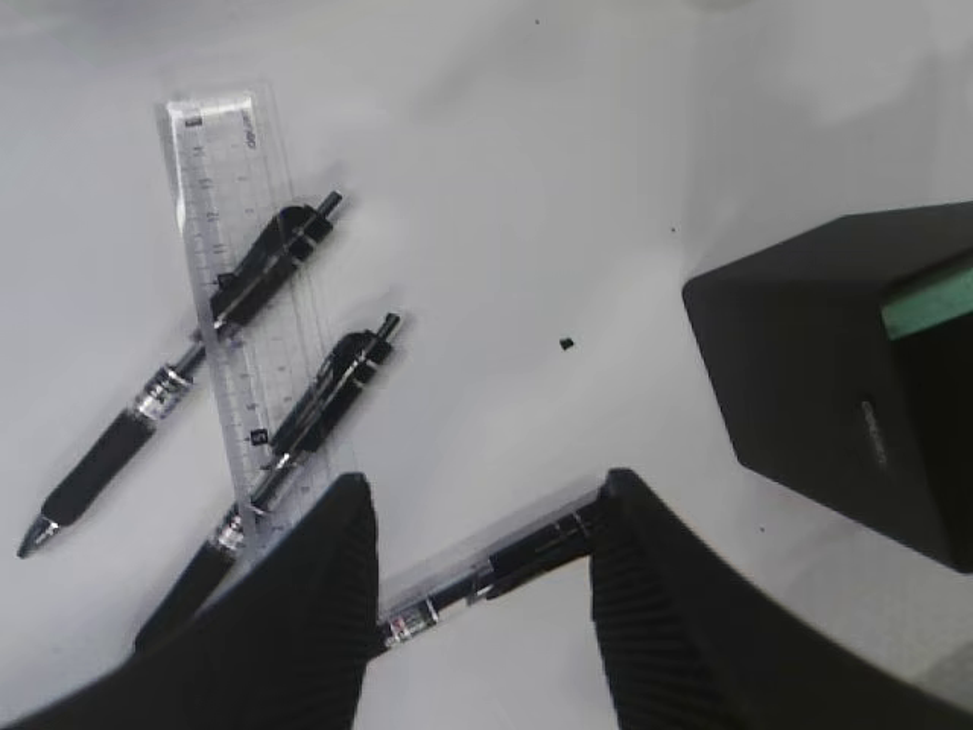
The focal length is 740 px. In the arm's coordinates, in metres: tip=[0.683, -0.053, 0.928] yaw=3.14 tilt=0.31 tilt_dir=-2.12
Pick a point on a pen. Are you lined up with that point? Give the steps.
Pen: at (289, 239)
Going straight down, the gripper lands at: (409, 348)
Offset right in the image ≈ -0.037 m
Offset up in the image ≈ 0.037 m
Image right, in the arm's axes = (cos(yaw), sin(yaw)) = (cos(3.14), sin(3.14)) = (-1.000, 0.002)
Image up, in the arm's axes = (-sin(yaw), cos(yaw)) = (-0.002, -1.000)
Move = offset right × image right + offset up × image up = -0.037 × (-1.000, 0.002) + 0.037 × (-0.002, -1.000) = (0.037, -0.037) m
Goal = tip + move = (0.683, -0.053) + (0.037, -0.037) = (0.720, -0.090) m
Length of the move = √(0.037² + (-0.037)²) = 0.052 m
Lined up (within 0.02 m)? 0.052 ≥ 0.02, so no
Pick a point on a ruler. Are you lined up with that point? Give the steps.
Ruler: at (228, 166)
Going straight down, the gripper lands at: (409, 348)
Offset right in the image ≈ -0.055 m
Offset up in the image ≈ 0.060 m
Image right, in the arm's axes = (cos(yaw), sin(yaw)) = (cos(3.14), sin(3.14)) = (-1.000, 0.002)
Image up, in the arm's axes = (-sin(yaw), cos(yaw)) = (-0.002, -1.000)
Move = offset right × image right + offset up × image up = -0.055 × (-1.000, 0.002) + 0.060 × (-0.002, -1.000) = (0.055, -0.060) m
Goal = tip + move = (0.683, -0.053) + (0.055, -0.060) = (0.738, -0.113) m
Length of the move = √(0.055² + (-0.060)²) = 0.081 m
Lined up (within 0.02 m)? 0.081 ≥ 0.02, so no
